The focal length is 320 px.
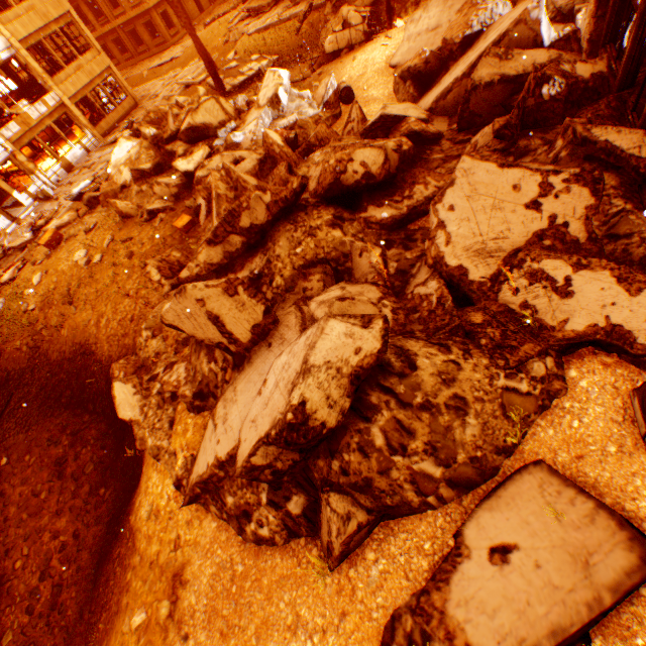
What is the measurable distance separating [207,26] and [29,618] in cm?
4103

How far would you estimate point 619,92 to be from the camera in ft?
14.8

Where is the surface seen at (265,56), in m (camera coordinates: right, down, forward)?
(-3.39, -15.85, 19.17)

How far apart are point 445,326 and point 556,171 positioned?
93.6 inches

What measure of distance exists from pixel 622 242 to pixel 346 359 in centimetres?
326

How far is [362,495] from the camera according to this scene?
10.1ft

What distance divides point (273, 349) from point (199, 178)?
6.65 m

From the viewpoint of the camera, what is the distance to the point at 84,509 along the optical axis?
7.56 metres

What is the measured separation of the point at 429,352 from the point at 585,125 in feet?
10.8

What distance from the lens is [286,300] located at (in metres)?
5.22

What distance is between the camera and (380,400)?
312 centimetres

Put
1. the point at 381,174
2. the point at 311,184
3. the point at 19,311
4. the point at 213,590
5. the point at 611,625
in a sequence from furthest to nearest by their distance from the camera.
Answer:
the point at 19,311
the point at 311,184
the point at 381,174
the point at 213,590
the point at 611,625

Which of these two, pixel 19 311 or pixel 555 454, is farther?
pixel 19 311

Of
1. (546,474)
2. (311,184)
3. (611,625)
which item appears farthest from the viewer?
(311,184)

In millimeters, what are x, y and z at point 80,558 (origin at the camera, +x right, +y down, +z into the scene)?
(-5205, 5054, 6926)

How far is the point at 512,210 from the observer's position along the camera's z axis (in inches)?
157

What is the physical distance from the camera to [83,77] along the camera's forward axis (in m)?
21.2

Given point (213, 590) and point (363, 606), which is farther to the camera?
point (213, 590)

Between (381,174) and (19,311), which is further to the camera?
(19,311)

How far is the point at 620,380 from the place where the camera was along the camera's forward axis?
124 inches

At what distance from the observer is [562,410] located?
3.18m

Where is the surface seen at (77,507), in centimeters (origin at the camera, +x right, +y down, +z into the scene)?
(-583, 437, 767)

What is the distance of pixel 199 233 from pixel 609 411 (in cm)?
818
